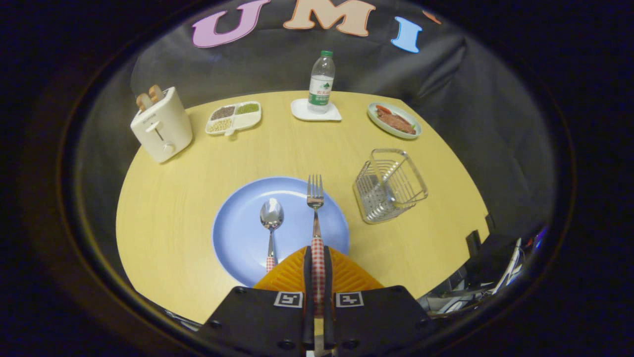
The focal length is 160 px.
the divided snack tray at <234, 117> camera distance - 35.5 cm
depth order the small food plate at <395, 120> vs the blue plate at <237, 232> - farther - The small food plate
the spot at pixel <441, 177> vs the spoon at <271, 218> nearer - The spoon at <271, 218>
